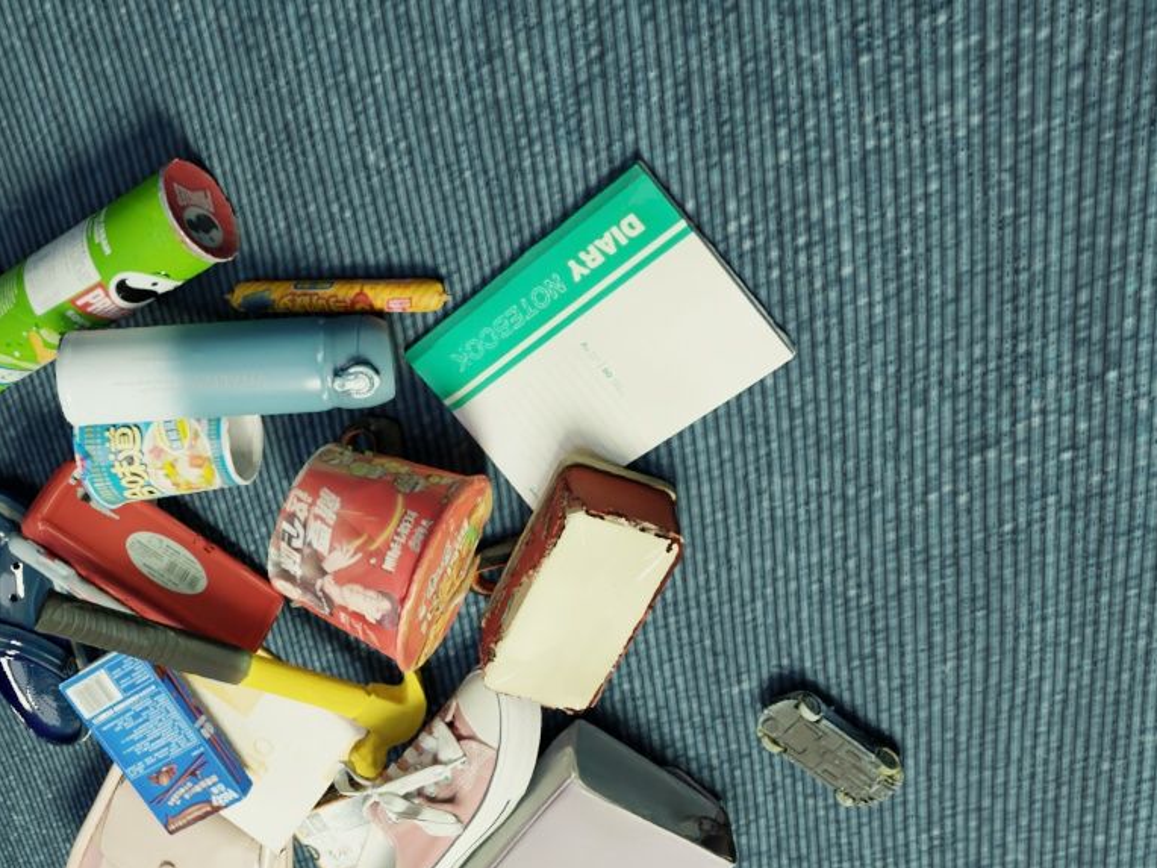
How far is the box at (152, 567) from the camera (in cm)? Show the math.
Opposite edges: (40, 492), (268, 633)
Actual size parallel to the image plane ~ 20.6 cm
Apparent size = sqrt((268 - 40)**2 + (633 - 492)**2) = 268 px
Focal length ~ 1390 px
Depth = focal length * actual size / apparent size = 1390 * 20.6 / 268 = 106.8 cm
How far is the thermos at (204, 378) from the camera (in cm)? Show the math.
Opposite edges: (56, 380), (396, 358)
Actual size parallel to the image plane ~ 22.5 cm
Apparent size = sqrt((396 - 56)**2 + (380 - 358)**2) = 341 px
Depth = focal length * actual size / apparent size = 1390 * 22.5 / 341 = 91.7 cm
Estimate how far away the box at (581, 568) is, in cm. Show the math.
Opposite edges: (636, 472), (512, 696)
Actual size parallel to the image plane ~ 17.0 cm
Apparent size = sqrt((636 - 512)**2 + (696 - 472)**2) = 256 px
Depth = focal length * actual size / apparent size = 1390 * 17.0 / 256 = 92.3 cm
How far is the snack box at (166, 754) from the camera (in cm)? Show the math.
Opposite edges: (100, 658), (218, 811)
Actual size parallel to the image plane ~ 15.7 cm
Apparent size = sqrt((218 - 100)**2 + (811 - 658)**2) = 193 px
Depth = focal length * actual size / apparent size = 1390 * 15.7 / 193 = 113.1 cm
